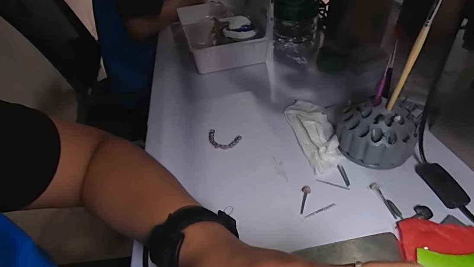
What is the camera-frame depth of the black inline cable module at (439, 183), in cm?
34.2
